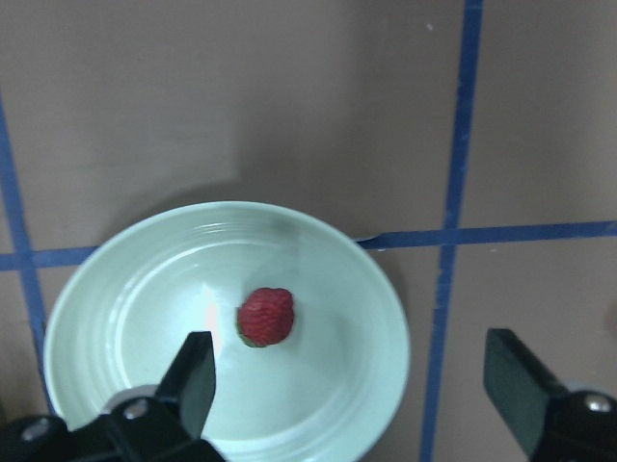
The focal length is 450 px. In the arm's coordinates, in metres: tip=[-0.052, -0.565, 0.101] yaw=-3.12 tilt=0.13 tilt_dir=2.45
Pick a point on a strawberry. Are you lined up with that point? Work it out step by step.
Strawberry: at (264, 320)
Going straight down, the gripper lands at: (324, 253)
Gap right in the image ≈ -0.035 m
Gap up in the image ≈ -0.030 m
Image right, in the arm's axes = (cos(yaw), sin(yaw)) = (cos(-3.12), sin(-3.12)) = (-1.000, -0.022)
Image up, in the arm's axes = (-sin(yaw), cos(yaw)) = (0.022, -1.000)
Move = gap right × image right + gap up × image up = -0.035 × (-1.000, -0.022) + (-0.030) × (0.022, -1.000) = (0.034, 0.031) m
Target = tip + move = (-0.052, -0.565) + (0.034, 0.031) = (-0.018, -0.534) m
Length of the move = √(0.034² + 0.031²) = 0.046 m
Lined up (within 0.02 m)? 0.046 ≥ 0.02, so no
